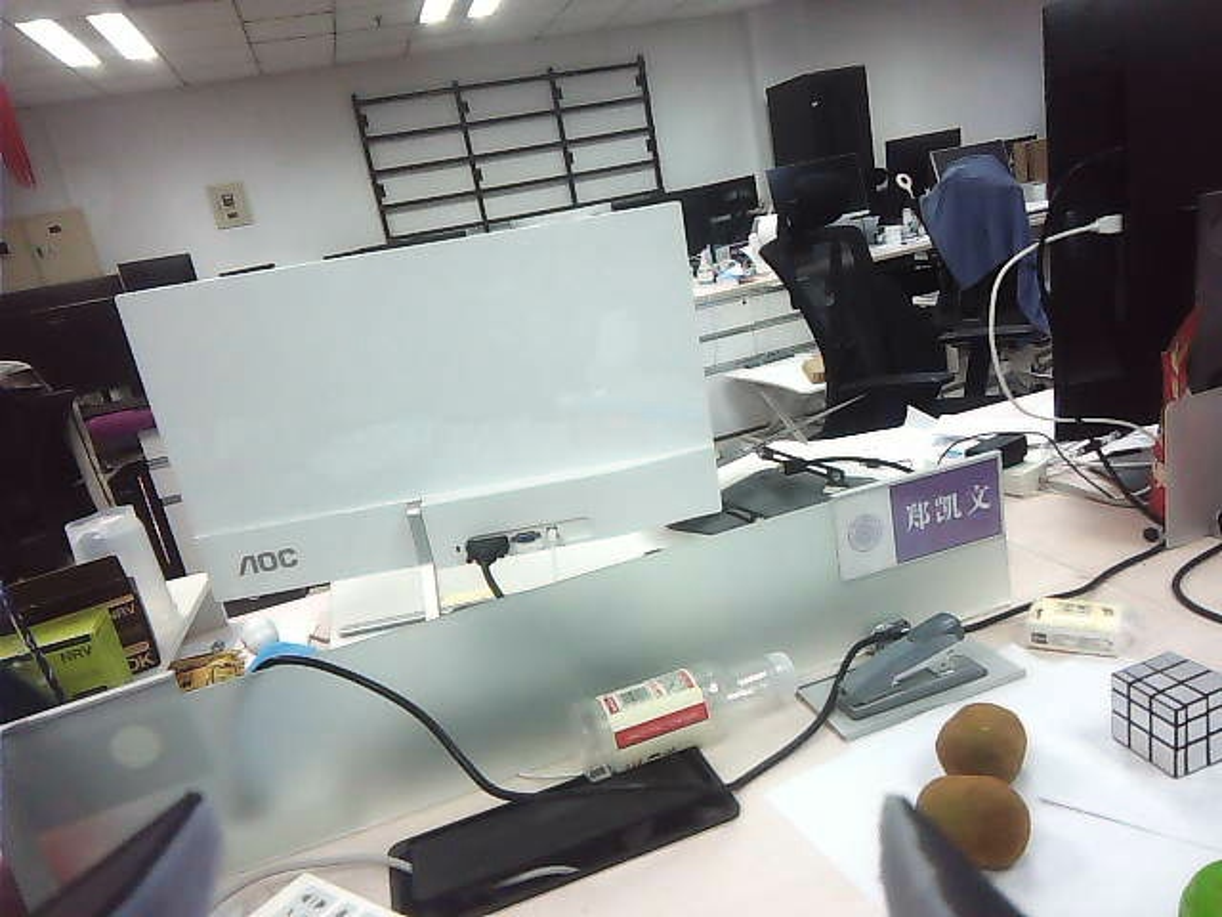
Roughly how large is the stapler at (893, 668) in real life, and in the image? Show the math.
True span ≈ 11.2 cm
Edges: (842, 687), (957, 646)
Apparent span = √((957 - 842)² + (687 - 646)²) = 122 px
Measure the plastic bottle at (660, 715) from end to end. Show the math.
True span ≈ 19.8 cm
Edges: (583, 742), (792, 671)
Apparent span = √((792 - 583)² + (742 - 671)²) = 221 px
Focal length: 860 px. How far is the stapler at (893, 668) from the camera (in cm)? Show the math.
Distance = focal length × true span / apparent span = 860 × 11.2 / 122 = 79.0 cm
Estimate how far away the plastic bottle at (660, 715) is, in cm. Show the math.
Distance = focal length × true span / apparent span = 860 × 19.8 / 221 = 77.0 cm
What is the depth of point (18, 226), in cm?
634.7
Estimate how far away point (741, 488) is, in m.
1.17
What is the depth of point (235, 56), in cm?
602.2
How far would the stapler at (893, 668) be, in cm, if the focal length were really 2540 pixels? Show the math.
Distance = focal length × true span / apparent span = 2540 × 11.2 / 122 = 233.2 cm
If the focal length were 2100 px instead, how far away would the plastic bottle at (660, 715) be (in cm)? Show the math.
Distance = focal length × true span / apparent span = 2100 × 19.8 / 221 = 188.1 cm
